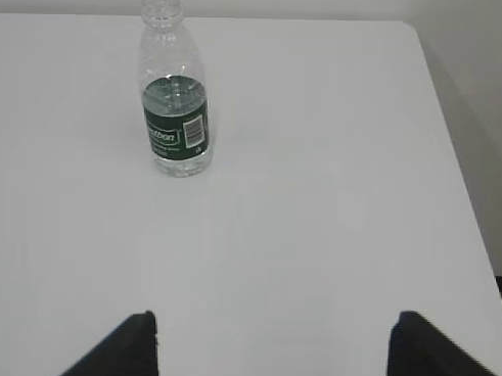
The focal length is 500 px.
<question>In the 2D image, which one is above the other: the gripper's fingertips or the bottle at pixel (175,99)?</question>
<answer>the bottle at pixel (175,99)</answer>
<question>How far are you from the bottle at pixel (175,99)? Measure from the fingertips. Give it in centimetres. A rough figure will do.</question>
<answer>36</answer>
